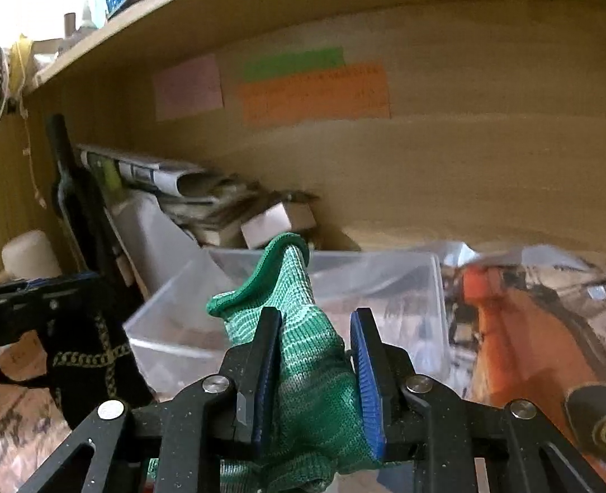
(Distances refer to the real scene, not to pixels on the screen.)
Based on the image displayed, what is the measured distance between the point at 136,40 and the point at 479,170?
1.323 ft

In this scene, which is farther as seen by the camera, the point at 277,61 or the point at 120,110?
the point at 120,110

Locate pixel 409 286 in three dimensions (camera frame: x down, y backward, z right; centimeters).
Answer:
(4.5, -37.2, 11.9)

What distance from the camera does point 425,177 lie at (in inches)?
15.25

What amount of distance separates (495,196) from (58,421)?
53.1cm

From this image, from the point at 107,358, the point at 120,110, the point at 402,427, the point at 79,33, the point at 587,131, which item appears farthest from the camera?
the point at 120,110

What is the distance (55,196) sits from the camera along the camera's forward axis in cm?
35.6

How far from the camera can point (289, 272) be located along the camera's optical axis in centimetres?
14.4

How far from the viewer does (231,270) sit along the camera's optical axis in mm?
407

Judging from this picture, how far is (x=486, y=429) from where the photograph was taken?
0.211 ft

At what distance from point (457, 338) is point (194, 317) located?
0.888 ft

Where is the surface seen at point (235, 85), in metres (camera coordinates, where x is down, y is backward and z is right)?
(-0.225, -0.442, -0.097)

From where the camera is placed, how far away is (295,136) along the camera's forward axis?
1.440 feet

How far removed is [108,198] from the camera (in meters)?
0.405

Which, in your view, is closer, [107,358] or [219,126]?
[107,358]

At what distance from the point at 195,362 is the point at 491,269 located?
14.13 inches

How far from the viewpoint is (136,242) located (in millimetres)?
413

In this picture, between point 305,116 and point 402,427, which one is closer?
point 402,427

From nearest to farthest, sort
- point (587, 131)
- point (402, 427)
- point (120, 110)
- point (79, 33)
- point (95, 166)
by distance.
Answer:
point (402, 427) < point (587, 131) < point (79, 33) < point (95, 166) < point (120, 110)

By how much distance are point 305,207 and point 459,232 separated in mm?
205

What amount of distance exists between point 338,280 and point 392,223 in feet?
0.353

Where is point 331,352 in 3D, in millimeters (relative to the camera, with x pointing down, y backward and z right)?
(34, -107, 9)

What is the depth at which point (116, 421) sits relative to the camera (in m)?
0.064
